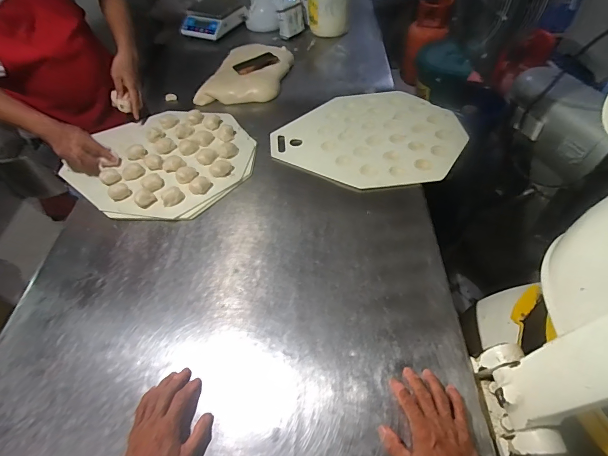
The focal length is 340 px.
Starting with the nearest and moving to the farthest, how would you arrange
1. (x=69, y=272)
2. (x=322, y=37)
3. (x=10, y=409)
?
1. (x=10, y=409)
2. (x=69, y=272)
3. (x=322, y=37)

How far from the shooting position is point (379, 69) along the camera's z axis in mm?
1138

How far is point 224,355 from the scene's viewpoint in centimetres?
58.3

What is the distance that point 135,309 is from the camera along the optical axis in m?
0.653

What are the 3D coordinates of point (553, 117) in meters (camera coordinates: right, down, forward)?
(0.770, -0.340, 1.045)

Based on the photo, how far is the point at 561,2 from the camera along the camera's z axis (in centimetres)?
187.3

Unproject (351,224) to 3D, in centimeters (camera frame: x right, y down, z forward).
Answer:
(10.4, -0.7, 74.5)

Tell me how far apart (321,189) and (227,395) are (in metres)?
0.479

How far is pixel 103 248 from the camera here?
76.3 centimetres

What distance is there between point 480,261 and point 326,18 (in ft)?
3.954

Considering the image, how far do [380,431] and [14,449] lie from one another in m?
0.561

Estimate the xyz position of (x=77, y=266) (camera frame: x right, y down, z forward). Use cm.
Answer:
(-48.2, 8.1, 72.9)

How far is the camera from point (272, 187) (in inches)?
32.72

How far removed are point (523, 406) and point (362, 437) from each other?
22.5 cm

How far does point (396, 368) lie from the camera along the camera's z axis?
55.3 cm

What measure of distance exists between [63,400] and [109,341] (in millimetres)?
105

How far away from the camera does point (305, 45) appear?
1274 mm

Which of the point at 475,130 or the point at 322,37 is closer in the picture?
the point at 475,130

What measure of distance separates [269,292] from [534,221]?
102.9 centimetres

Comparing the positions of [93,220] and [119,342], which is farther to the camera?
[93,220]

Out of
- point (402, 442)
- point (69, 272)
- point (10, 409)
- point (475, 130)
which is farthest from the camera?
point (475, 130)

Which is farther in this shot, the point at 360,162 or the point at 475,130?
the point at 475,130

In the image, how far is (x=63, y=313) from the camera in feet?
2.160
